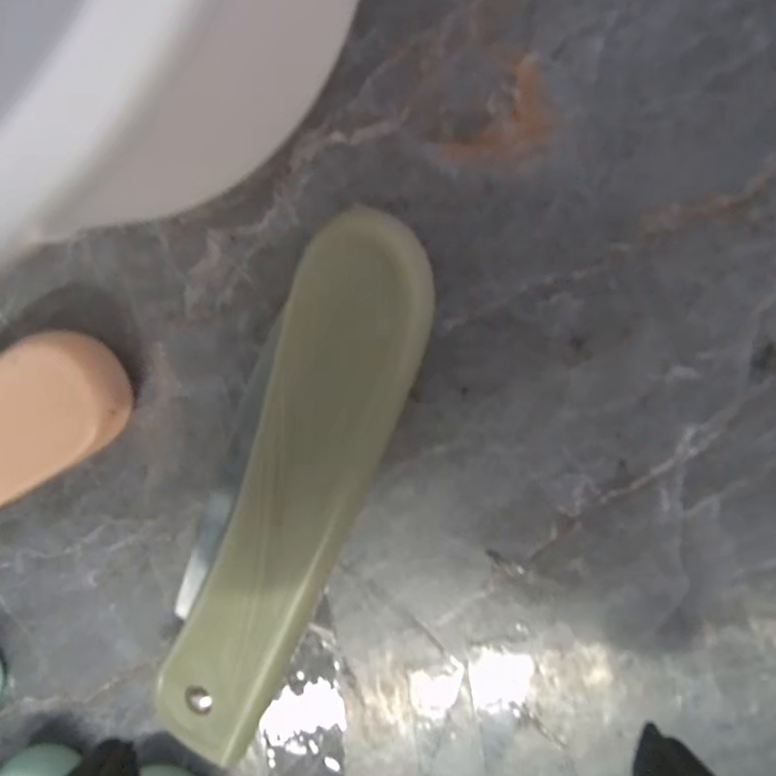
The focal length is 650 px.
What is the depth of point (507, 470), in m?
0.11
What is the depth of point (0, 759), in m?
0.15
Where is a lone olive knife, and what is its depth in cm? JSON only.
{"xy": [304, 490], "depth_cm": 11.5}
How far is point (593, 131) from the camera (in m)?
0.10
